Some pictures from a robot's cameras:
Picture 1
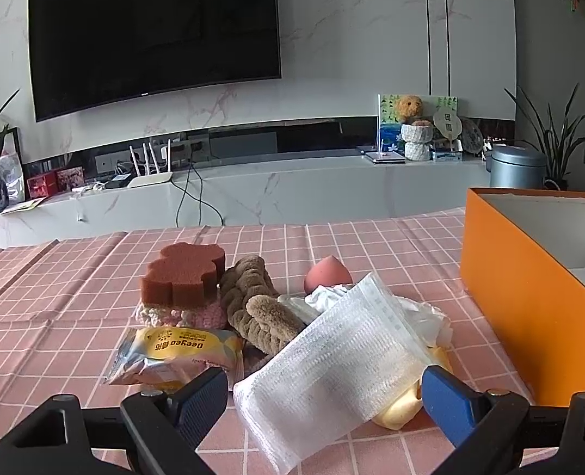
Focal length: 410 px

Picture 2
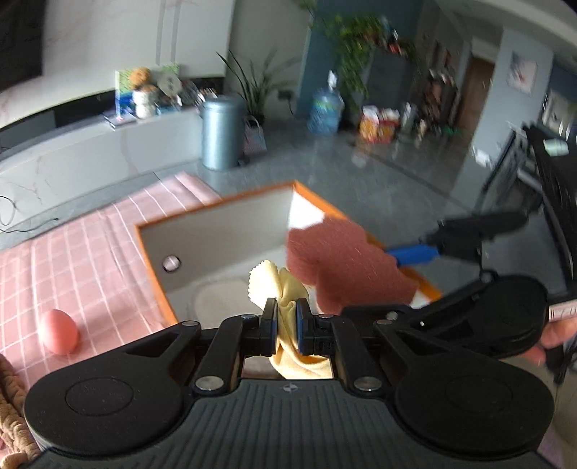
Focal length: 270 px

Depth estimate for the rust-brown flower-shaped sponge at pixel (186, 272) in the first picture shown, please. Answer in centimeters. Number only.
40.3
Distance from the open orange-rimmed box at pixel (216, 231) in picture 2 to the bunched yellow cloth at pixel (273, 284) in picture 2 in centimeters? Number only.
18.6
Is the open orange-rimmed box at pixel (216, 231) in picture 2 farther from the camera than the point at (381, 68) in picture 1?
no
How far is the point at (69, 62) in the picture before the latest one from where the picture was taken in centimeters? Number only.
155.6
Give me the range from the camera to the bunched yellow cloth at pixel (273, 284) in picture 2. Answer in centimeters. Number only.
13.4
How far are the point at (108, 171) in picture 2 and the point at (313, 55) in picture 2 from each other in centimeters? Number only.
176.4
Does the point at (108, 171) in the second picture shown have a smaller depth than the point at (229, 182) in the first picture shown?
yes
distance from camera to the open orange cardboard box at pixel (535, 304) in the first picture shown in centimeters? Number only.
28.0
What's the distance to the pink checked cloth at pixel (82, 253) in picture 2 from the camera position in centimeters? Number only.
31.5
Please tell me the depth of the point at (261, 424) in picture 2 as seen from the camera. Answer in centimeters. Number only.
4.7
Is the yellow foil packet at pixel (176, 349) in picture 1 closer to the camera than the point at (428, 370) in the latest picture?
no
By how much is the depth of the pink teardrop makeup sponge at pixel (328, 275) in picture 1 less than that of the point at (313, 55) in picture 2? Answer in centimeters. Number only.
140.0
